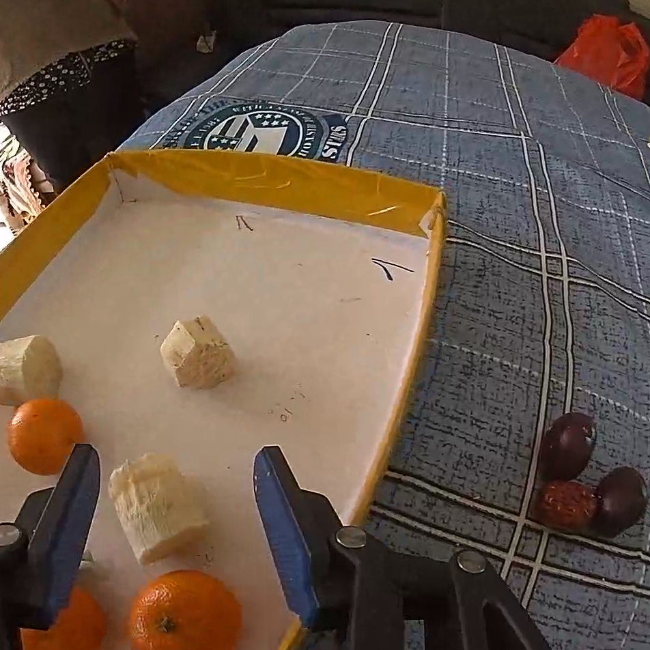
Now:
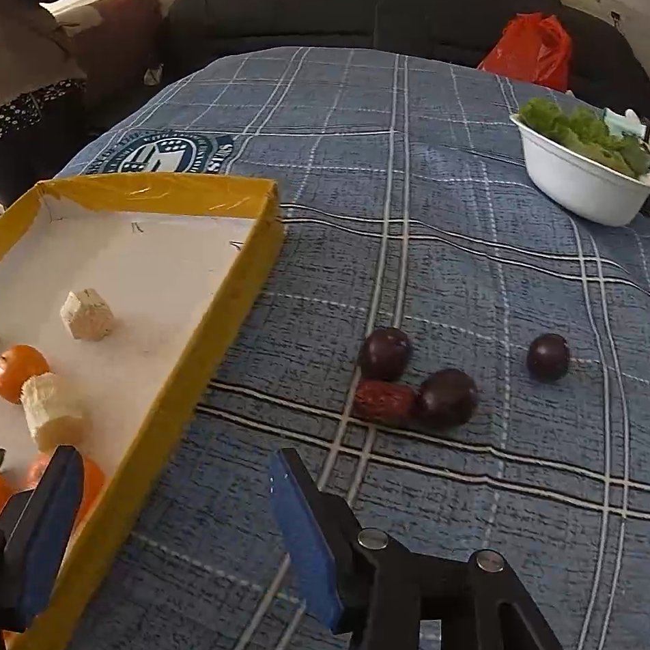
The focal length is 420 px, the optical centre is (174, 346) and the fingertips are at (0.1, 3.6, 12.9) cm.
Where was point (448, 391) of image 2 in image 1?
[624, 495]
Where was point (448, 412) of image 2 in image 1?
[621, 519]
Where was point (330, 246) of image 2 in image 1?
[493, 282]
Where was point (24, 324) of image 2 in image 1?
[98, 354]
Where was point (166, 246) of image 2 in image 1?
[288, 256]
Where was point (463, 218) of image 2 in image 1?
[611, 260]
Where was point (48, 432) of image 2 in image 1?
[159, 552]
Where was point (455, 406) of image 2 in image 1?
[627, 512]
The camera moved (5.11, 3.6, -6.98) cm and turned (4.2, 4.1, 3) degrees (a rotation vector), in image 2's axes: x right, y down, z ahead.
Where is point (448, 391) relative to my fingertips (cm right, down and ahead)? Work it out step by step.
Same point in image 1: (624, 495)
Lens distortion: too large to triangulate
Depth by eye ~ 15.5 cm
Right of the camera ~ 12.1 cm
Down from the camera ~ 2.0 cm
Offset = (right, down, depth) - fingertips = (12.1, 2.0, 15.5) - (0.1, 3.6, 12.9) = (12.0, -1.6, 2.6) cm
Between the fingers? no
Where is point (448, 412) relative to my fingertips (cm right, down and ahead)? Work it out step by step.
Same point in image 1: (621, 519)
Lens distortion: too large to triangulate
Depth by eye ~ 15.4 cm
Right of the camera ~ 12.1 cm
Down from the camera ~ 2.9 cm
Offset = (right, down, depth) - fingertips = (12.1, 2.9, 15.4) - (0.1, 3.6, 12.9) = (12.0, -0.7, 2.5) cm
Between the fingers? no
